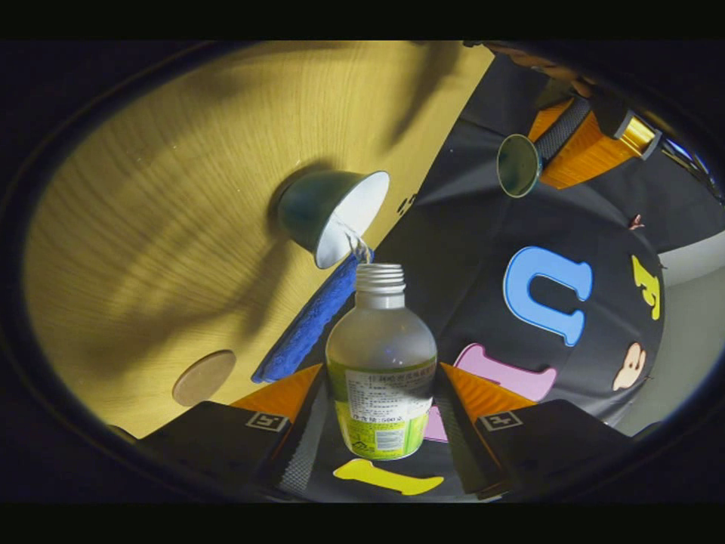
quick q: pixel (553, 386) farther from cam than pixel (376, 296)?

yes

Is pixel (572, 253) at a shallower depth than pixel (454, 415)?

no

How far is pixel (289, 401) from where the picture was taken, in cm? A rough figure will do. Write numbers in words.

nine centimetres

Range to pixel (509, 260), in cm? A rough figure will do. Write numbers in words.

fifty-five centimetres

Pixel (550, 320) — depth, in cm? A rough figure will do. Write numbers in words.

forty-six centimetres

